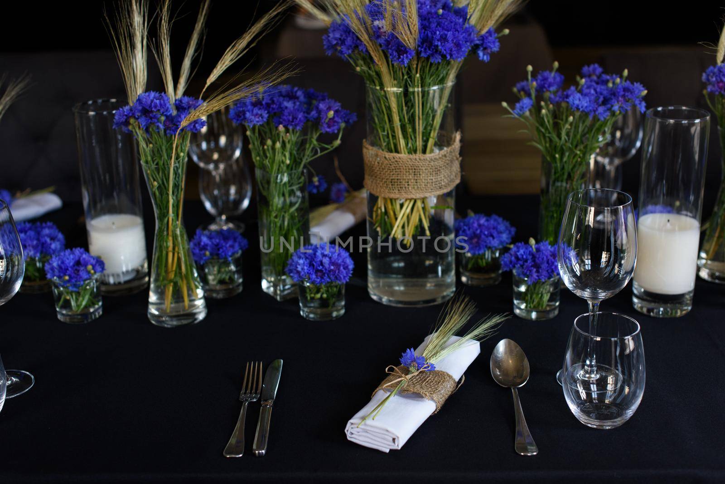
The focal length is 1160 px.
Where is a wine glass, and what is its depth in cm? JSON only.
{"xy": [596, 248], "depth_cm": 121.8}
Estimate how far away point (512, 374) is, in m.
1.250
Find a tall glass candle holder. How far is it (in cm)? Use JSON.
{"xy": [670, 209], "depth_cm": 140.7}
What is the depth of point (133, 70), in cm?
136.8
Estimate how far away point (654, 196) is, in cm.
140.7
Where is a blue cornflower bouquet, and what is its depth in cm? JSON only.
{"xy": [287, 159], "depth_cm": 141.7}
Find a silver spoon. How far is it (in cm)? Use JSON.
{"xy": [513, 379], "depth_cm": 124.5}
